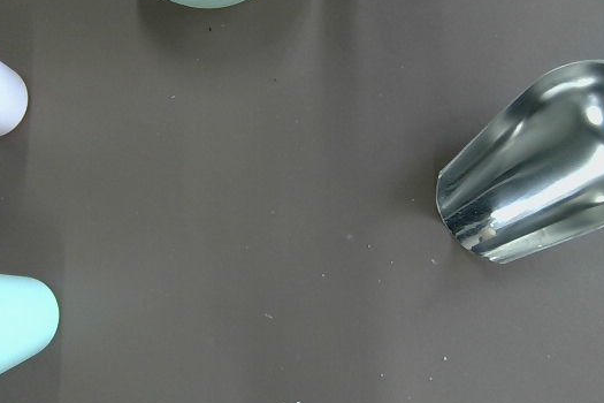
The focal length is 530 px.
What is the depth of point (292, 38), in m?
0.392
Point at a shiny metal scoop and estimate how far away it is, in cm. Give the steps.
Pixel: (581, 151)
Opposite edges: (542, 77), (598, 227)
Span in pixels = √((598 − 542)² + (227 − 77)²) = 160 px
Real span ≈ 9.7 cm
Distance = focal length × real span ÷ span in pixels = 530 × 9.7 ÷ 160 = 32.1 cm
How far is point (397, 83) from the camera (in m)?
0.377
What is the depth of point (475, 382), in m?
0.342
